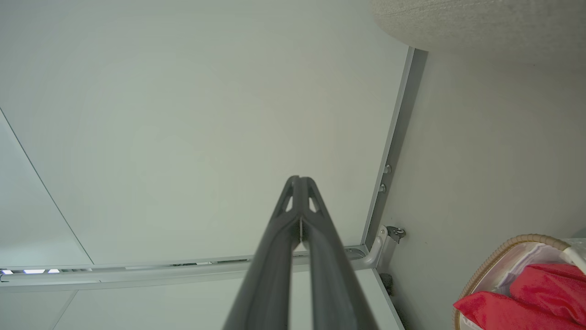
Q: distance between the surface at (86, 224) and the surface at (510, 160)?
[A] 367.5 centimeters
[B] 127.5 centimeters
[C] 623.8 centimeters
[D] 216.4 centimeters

B

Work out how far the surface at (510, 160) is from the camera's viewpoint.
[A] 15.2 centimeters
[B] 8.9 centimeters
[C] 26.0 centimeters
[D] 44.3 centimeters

D

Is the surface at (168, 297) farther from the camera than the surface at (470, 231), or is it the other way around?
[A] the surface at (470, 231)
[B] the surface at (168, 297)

B

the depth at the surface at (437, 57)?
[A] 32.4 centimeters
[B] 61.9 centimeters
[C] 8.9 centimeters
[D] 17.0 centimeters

B

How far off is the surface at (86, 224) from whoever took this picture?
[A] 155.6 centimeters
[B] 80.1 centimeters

B

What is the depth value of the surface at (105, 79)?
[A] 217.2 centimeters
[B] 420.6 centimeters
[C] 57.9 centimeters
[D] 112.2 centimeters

C

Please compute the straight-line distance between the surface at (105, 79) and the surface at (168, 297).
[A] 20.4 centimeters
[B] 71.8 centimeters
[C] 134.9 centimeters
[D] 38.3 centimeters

B

